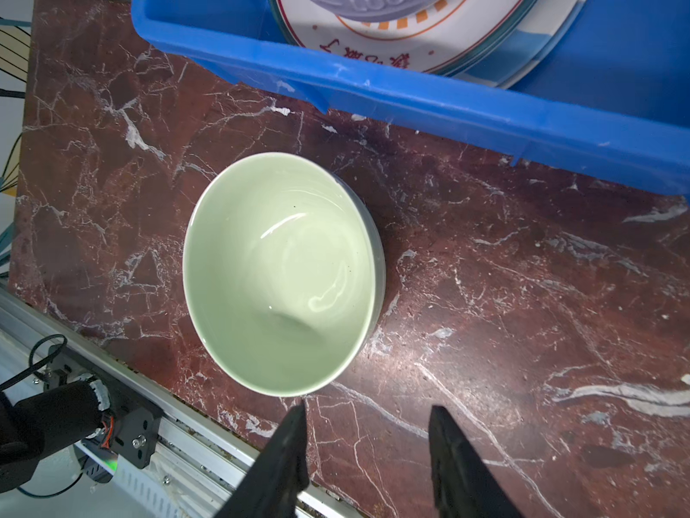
**At which pixel can you see a pale green bowl, and how far away, in millimeters?**
[281, 277], 275 mm

